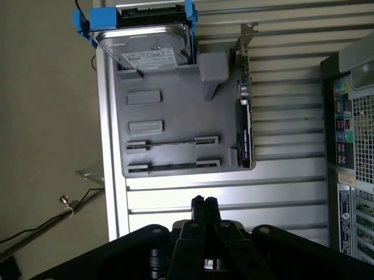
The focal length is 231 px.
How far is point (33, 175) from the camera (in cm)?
127.2
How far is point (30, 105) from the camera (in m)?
1.261
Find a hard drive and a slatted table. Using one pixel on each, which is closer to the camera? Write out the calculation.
Hard drive: pixel (146, 55), depth ~ 28.1 cm
Slatted table: pixel (234, 191), depth ~ 37.8 cm
Compare the depths: 28.1 < 37.8
Closer to the camera: hard drive
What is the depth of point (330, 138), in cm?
35.0
